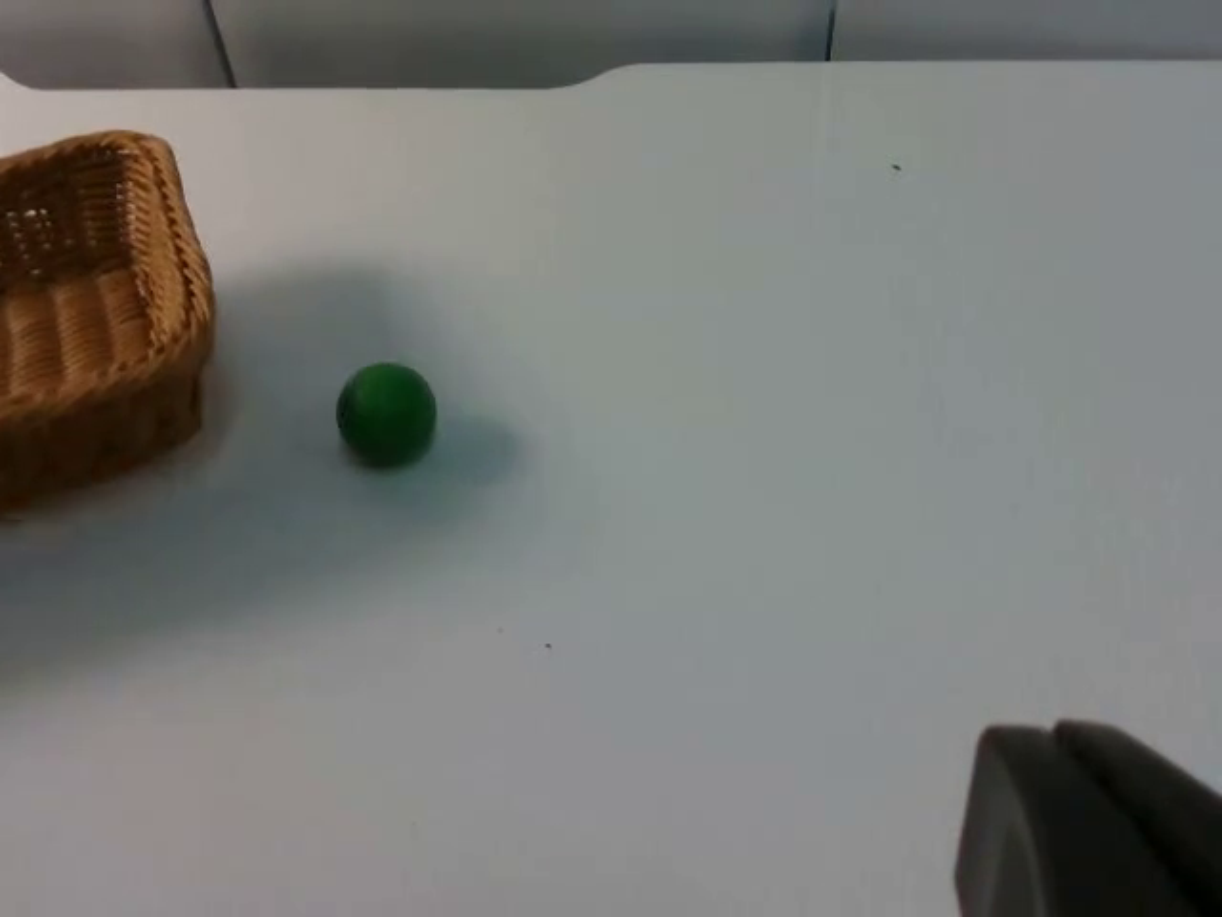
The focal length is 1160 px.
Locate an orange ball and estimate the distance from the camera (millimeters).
Orange ball not visible.

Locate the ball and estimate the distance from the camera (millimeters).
[386, 415], 506 mm

